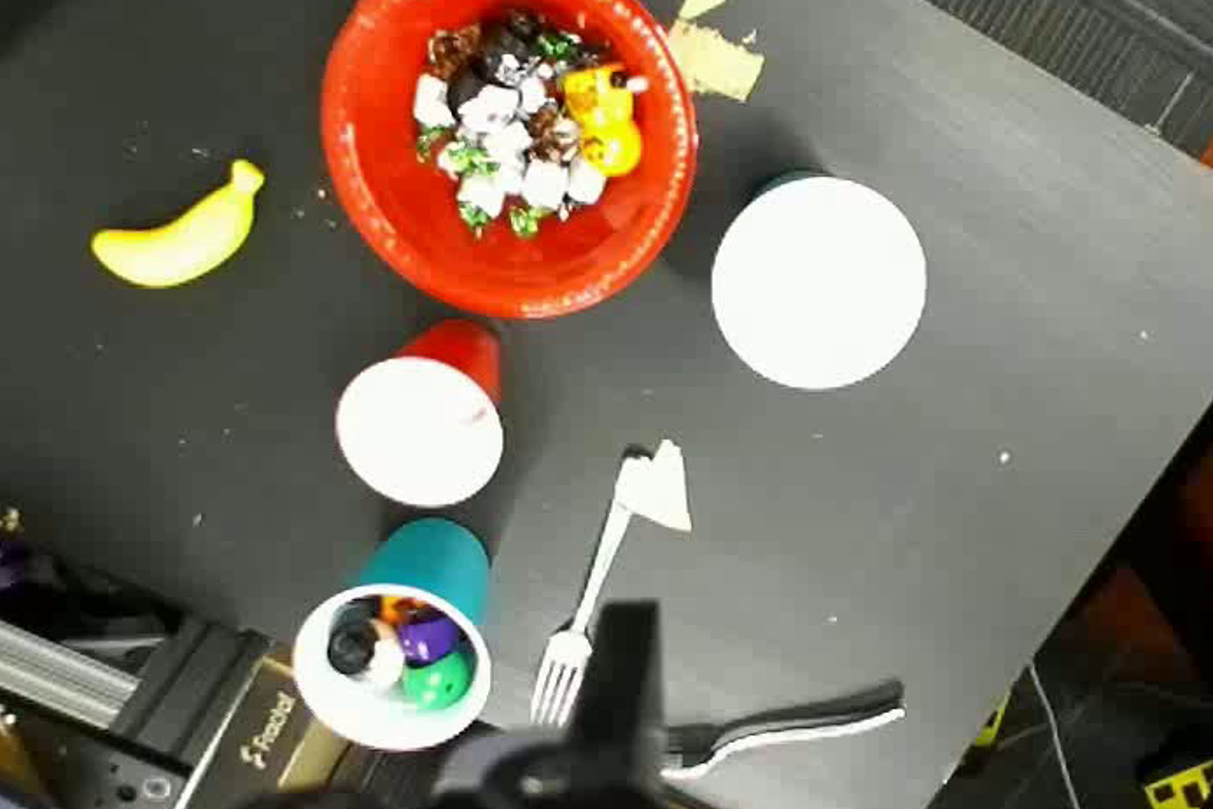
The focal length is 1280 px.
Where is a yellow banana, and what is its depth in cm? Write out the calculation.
Position in the image: (184, 230)
Edge pixels: (111, 274), (255, 200)
Apparent size = sqrt((255 - 111)**2 + (274 - 200)**2) = 162 px
Real size ~ 8.5 cm
Distance from the camera = focal length * real size / apparent size = 1280 * 8.5 / 162 = 67.2 cm
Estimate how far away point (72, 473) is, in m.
0.73
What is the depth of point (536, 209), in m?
0.66
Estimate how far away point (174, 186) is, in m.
0.67
